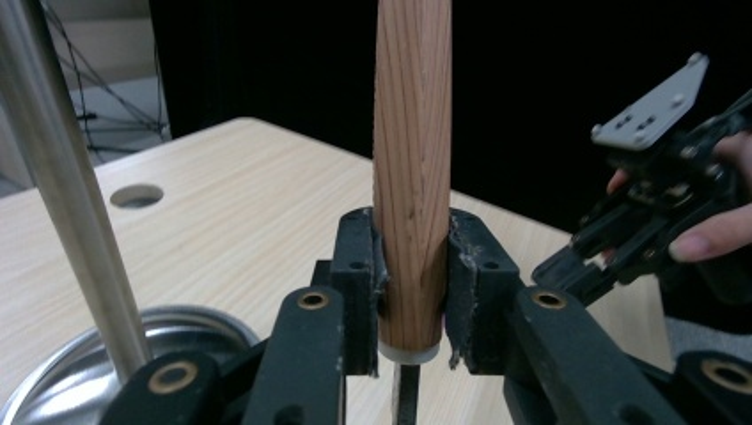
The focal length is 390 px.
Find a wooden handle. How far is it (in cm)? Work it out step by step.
Location: (414, 36)
Edge pixels: (375, 180), (450, 181)
Apparent span = sqrt((450 - 375)^2 + (181 - 180)^2) = 75 px
Actual span: about 1.8 cm
Distance = focal length * actual span / apparent span = 390 * 1.8 / 75 = 9.4 cm
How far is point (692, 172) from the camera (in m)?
0.24
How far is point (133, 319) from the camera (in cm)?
18.0
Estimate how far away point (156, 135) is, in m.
1.72
